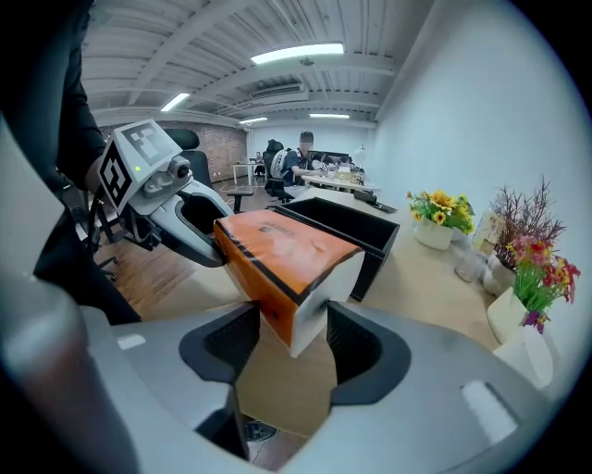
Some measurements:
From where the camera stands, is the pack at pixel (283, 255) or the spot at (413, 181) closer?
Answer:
The pack at pixel (283, 255).
